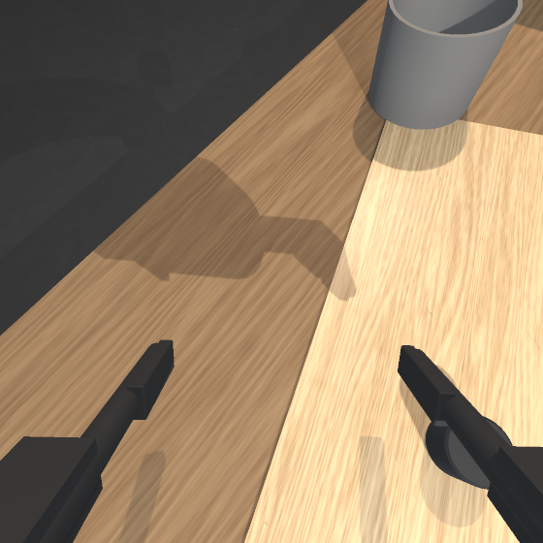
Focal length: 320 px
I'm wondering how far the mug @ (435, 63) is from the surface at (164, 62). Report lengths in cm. ~159.3 cm
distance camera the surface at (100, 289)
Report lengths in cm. About 24.5 cm from the camera.
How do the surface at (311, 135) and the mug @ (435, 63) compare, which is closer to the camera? Looks like the mug @ (435, 63).
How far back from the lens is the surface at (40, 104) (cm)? About 141.1 cm.
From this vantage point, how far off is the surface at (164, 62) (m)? Maybe 1.457 m.
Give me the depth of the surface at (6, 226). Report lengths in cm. 114.8 cm or so.
